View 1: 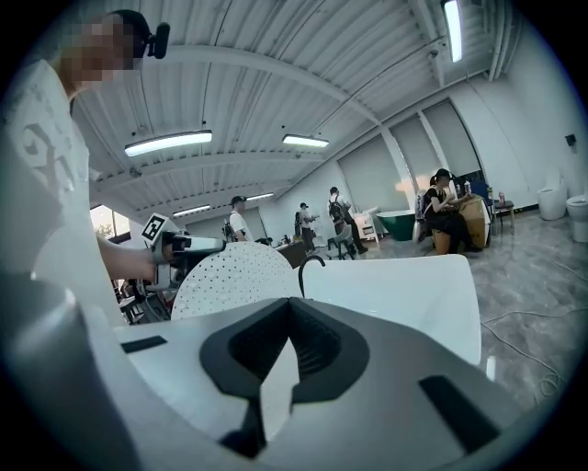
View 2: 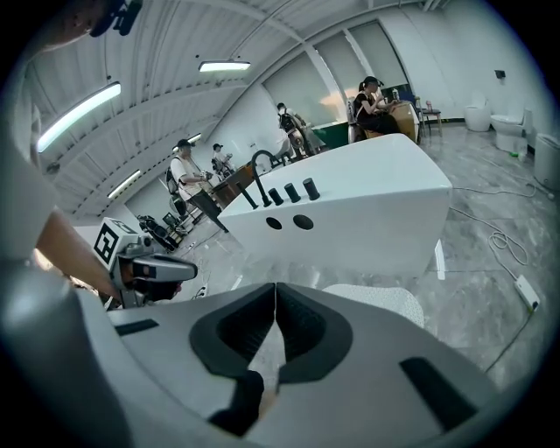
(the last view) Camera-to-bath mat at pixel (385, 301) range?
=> 0.52 metres
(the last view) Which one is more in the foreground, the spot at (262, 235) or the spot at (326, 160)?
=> The spot at (326, 160)
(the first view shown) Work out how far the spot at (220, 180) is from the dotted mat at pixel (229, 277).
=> 4.13 metres
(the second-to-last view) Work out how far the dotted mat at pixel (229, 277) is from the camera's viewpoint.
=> 0.26 metres
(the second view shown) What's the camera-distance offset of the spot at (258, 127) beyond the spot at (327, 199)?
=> 3.25 metres
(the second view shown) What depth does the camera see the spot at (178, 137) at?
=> 3.33 metres
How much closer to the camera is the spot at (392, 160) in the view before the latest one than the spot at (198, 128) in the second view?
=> 0.91 metres
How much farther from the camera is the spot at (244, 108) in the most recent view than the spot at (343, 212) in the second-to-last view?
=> 0.75 metres
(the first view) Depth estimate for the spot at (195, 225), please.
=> 4.60 metres
